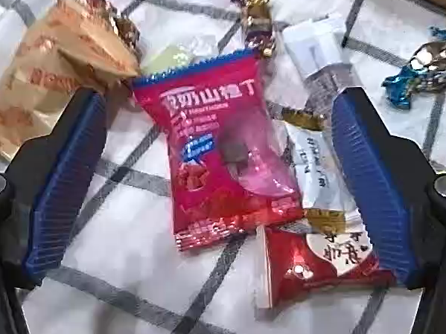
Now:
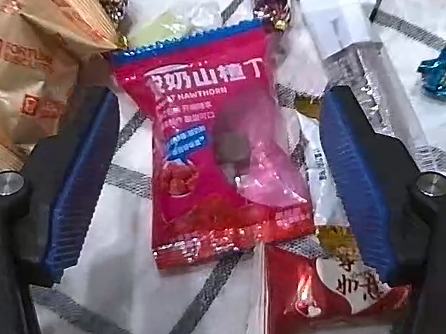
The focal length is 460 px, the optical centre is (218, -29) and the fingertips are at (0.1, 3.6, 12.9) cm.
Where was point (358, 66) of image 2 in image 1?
[332, 83]
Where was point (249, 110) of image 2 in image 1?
[245, 122]
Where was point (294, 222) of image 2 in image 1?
[286, 208]
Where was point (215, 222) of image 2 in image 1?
[224, 211]
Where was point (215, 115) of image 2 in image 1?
[219, 125]
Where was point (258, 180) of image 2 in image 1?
[256, 177]
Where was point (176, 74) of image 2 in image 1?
[186, 94]
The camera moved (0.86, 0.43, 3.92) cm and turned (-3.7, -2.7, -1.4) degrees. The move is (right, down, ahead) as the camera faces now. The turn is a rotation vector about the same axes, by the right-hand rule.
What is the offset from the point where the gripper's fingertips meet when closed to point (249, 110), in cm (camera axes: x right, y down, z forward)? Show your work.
Match in image 1: (245, 122)
Lens distortion: too large to triangulate
Depth ~ 14.9 cm
Right of the camera ~ 1.0 cm
Down from the camera ~ 4.7 cm
Offset = (right, down, depth) - fingertips = (1.0, 4.7, 14.9) - (0.1, 3.6, 12.9) = (0.9, 1.1, 2.0) cm
If I closed now, would that point be between the fingertips? no
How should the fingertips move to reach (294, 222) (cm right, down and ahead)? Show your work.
Match in image 1: (286, 208)
Lens distortion: significant, but it mostly cancels in the depth
Corrected for the turn = (286, 208) rotated by (3.7, 2.7, 1.4) degrees = (301, 175)
Shift in y = 175 - 222 = -47 px
Pixels from centre = 175 - (-29) = 204 px
Depth = (focal length * move down - pixels from centre * move ahead) / shift = (460 * 0.43 - 204 * 3.92) / (-47) = (197.8 - 799.68) / (-47) = -601.88 / (-47) = 12.8 cm
Right of the camera ~ 2.4 cm
Down from the camera ~ 7.9 cm
Offset = (right, down, depth) - fingertips = (2.4, 7.9, 12.8) - (0.1, 3.6, 12.9) = (2.3, 4.3, -0.1) cm
If I closed now, would that point be between the fingertips? no
